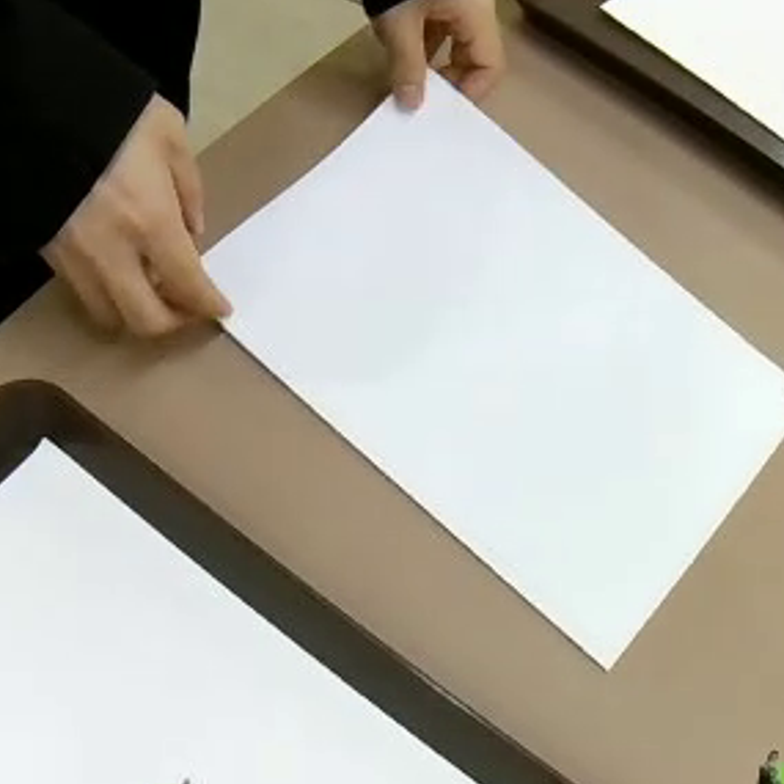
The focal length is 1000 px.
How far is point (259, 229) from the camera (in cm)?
52.1
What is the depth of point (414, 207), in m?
0.55
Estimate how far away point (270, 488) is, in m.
0.46
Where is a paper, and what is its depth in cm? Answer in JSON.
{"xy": [59, 667], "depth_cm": 40.5}
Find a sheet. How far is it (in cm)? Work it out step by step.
Position in the image: (568, 408)
Opposite edges: (306, 178), (710, 535)
Apparent size = sqrt((710 - 306)**2 + (535 - 178)**2) = 539 px
Real size ~ 29.6 cm
Depth = focal length * real size / apparent size = 1000 * 29.6 / 539 = 54.9 cm
